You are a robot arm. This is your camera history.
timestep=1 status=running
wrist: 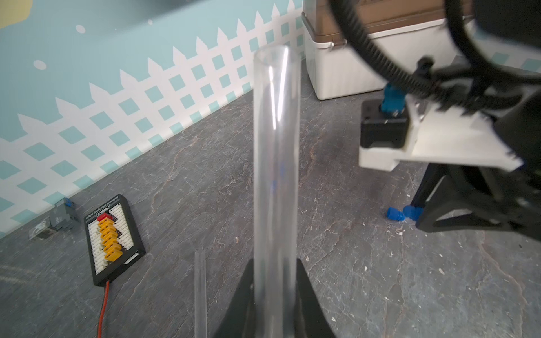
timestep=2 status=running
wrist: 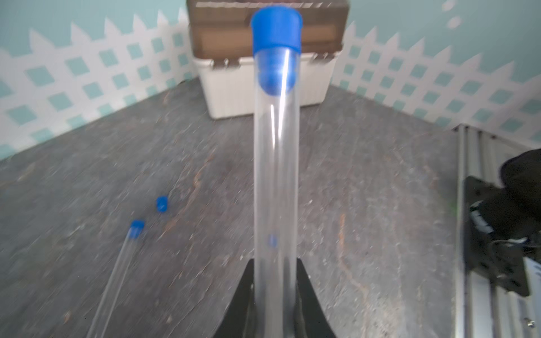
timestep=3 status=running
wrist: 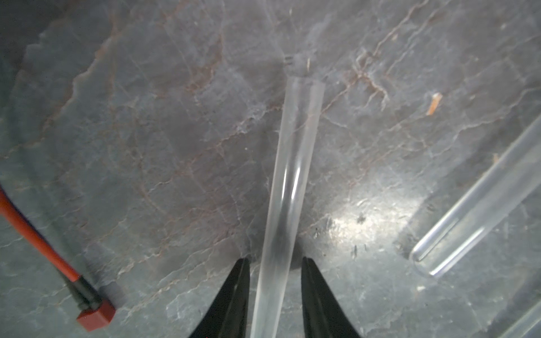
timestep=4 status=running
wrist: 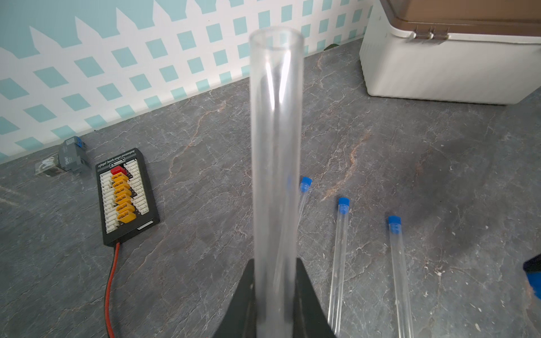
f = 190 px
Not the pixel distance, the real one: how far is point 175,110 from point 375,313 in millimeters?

474

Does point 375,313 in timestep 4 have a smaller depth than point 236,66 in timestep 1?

Yes

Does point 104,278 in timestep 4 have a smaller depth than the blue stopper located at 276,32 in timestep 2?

No

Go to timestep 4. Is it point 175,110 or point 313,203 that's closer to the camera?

point 313,203

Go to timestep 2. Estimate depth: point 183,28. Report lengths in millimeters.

538

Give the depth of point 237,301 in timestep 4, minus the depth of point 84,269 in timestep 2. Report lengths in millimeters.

-170

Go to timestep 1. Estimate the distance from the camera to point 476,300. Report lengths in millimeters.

213

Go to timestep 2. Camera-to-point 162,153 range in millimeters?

377

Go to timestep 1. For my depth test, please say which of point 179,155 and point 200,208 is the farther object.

point 179,155

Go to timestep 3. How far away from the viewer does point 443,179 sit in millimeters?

89

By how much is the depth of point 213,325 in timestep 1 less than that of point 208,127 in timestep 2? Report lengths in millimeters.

201

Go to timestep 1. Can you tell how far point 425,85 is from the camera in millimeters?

117

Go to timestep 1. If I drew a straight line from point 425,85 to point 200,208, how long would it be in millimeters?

345

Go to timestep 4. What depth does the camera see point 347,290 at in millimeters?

238

